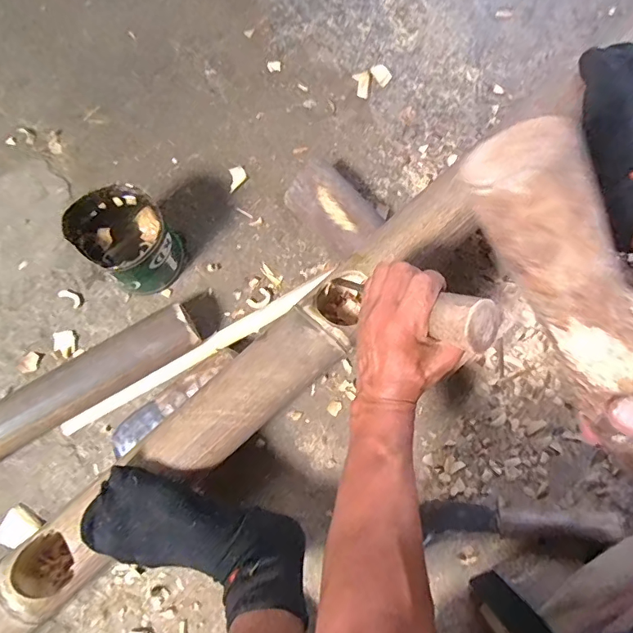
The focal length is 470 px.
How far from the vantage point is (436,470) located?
577 millimetres

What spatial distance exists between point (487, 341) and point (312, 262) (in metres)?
0.30

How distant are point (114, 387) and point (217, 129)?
14.81 inches

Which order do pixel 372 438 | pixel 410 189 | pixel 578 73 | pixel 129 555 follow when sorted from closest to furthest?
pixel 372 438
pixel 129 555
pixel 578 73
pixel 410 189

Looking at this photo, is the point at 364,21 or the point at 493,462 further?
the point at 364,21

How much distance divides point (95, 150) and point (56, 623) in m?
0.59

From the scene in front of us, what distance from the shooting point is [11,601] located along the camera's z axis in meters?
0.46

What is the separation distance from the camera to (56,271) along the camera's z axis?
0.61 metres

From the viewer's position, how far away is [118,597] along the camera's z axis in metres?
0.55

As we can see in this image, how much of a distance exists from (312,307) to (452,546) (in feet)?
1.12

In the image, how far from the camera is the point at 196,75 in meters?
0.68

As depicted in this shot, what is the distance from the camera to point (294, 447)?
0.58m

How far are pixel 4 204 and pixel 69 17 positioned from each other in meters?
0.29

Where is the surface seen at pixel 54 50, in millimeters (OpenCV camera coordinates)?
(-374, -380, 673)

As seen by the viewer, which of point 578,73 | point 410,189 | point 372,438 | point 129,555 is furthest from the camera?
point 410,189

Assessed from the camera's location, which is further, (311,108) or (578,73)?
(311,108)

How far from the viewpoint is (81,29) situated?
2.230 feet

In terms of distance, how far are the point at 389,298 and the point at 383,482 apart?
151mm

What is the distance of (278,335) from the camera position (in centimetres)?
50.8

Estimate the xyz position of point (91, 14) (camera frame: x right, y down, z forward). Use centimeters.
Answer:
(-32.7, -43.9, 68.4)

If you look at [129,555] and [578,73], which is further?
[578,73]

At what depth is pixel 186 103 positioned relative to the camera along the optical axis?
0.67 meters

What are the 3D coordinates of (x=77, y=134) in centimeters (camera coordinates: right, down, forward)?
(-33.2, -25.3, 65.4)
